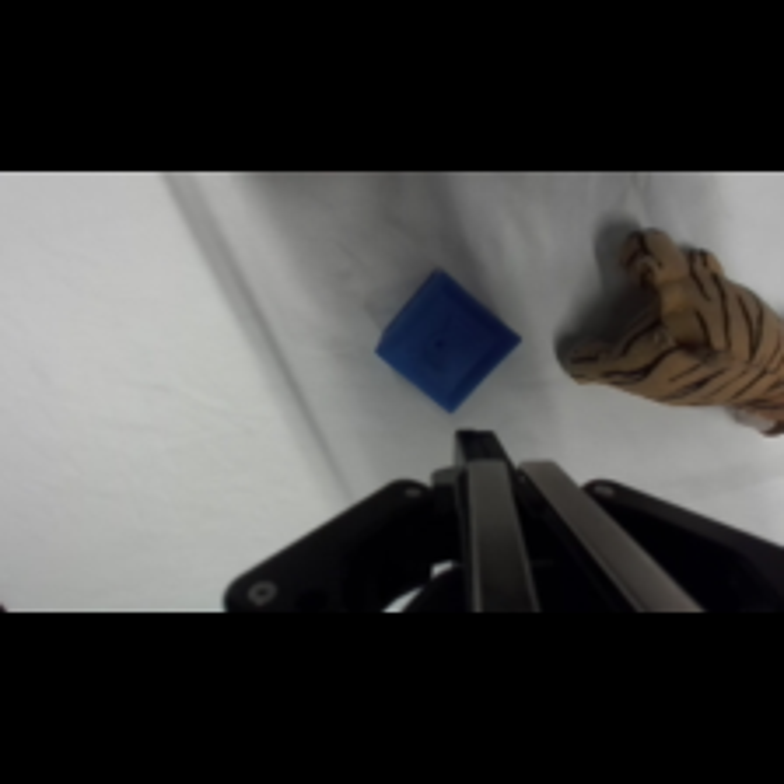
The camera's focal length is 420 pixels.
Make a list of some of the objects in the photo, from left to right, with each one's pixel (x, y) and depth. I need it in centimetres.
blue cube: [442, 341]; 22.4 cm
tiger plush toy: [705, 337]; 19.1 cm

